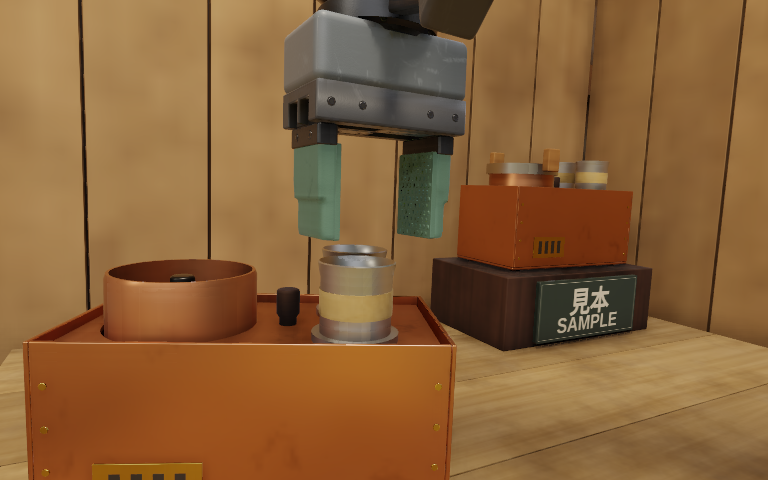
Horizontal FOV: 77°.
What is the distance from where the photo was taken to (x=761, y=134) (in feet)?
2.399

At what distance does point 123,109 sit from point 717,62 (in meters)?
0.902

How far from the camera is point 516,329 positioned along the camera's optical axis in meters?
0.646

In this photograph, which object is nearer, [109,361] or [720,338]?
[109,361]

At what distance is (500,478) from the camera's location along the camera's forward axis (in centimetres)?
35.7

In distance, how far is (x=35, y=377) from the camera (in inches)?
10.38

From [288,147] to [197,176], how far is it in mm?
138

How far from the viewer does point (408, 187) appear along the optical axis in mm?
309

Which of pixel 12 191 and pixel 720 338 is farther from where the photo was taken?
pixel 720 338

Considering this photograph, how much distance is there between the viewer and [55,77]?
589 millimetres

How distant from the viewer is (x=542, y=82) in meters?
0.945

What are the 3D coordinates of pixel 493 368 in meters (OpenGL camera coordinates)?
(0.131, -0.154, -0.579)

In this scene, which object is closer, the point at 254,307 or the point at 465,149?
the point at 254,307

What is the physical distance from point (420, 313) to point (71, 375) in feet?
0.760

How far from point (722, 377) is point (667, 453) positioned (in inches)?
9.68

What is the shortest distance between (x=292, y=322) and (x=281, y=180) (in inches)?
17.04

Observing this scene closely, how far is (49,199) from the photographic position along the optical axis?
1.967ft

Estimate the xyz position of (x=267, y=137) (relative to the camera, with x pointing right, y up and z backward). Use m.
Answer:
(-0.172, 0.152, -0.713)

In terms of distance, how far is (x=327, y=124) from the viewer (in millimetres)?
248

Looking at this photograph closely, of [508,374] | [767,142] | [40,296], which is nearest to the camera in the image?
[508,374]

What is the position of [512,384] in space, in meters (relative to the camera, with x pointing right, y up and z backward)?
(0.142, -0.160, -0.533)

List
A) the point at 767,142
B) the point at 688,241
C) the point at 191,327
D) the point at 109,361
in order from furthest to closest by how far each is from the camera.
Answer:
1. the point at 688,241
2. the point at 767,142
3. the point at 191,327
4. the point at 109,361

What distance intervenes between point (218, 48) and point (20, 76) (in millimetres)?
235
